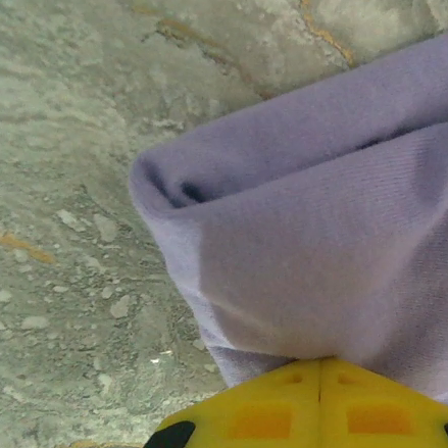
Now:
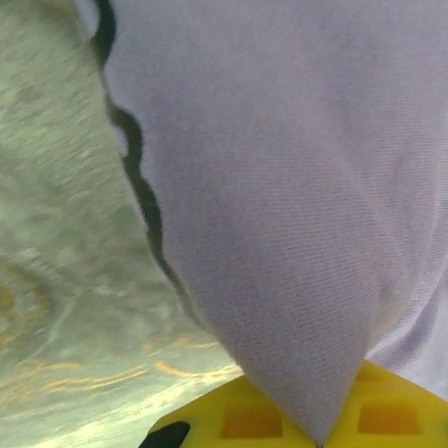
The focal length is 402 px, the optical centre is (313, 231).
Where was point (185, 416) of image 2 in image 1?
on the gripper
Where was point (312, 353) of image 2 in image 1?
moved
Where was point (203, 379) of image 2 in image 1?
out of view
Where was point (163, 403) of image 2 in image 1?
out of view
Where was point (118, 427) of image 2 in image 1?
out of view
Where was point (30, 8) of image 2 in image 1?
out of view
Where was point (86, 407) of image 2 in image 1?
out of view
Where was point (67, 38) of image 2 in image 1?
out of view
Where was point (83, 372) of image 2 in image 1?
out of view
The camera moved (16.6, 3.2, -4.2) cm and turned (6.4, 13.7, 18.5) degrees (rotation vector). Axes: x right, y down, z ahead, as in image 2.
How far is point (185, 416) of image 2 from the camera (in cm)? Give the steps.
In image 1: it moves with the camera, so can't triangulate
Estimated depth ≈ 6.5 cm
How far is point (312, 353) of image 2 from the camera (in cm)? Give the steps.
In image 1: it moved, so can't triangulate
Estimated depth ≈ 6.5 cm
